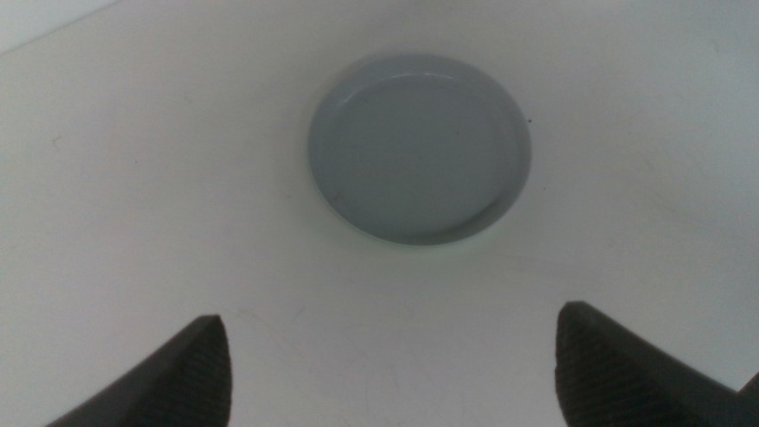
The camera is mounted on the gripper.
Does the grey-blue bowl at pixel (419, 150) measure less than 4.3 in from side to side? No.
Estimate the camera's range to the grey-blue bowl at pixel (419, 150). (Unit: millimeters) Its depth is about 479 mm.
